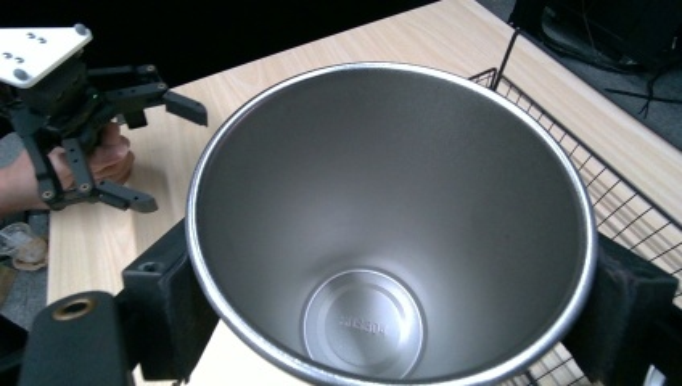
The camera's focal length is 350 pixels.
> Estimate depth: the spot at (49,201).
9.8 in
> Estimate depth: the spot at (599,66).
54.2 in
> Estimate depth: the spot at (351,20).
32.2 in
